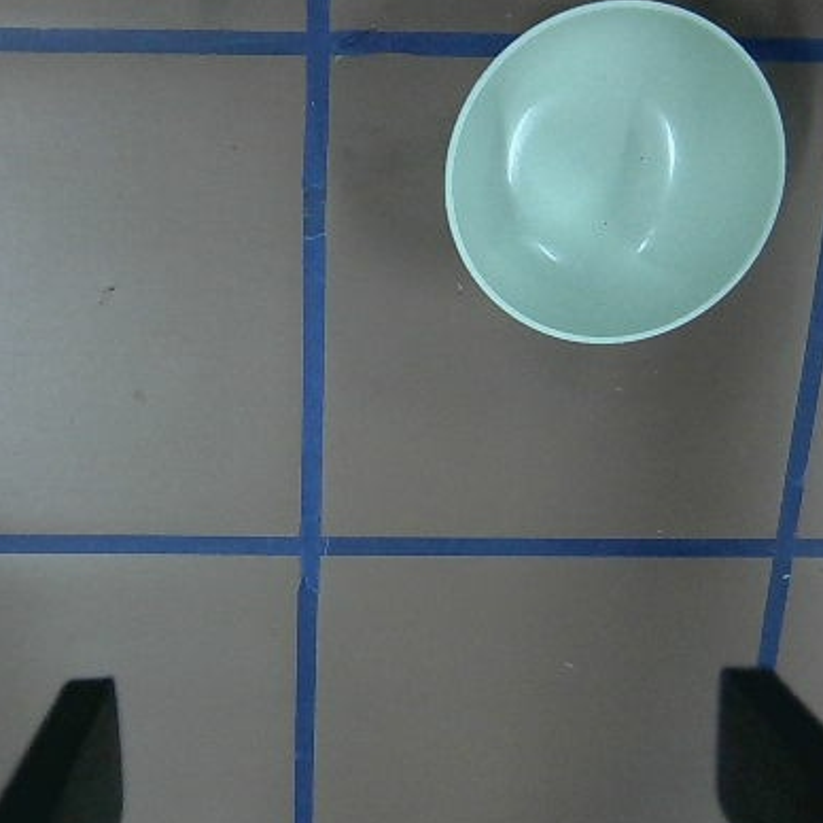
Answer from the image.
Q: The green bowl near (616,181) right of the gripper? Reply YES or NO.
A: YES
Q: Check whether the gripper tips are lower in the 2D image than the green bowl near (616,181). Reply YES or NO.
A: YES
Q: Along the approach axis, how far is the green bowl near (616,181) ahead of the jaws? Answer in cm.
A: Roughly 29.6 cm
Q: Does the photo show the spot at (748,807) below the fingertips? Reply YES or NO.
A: YES
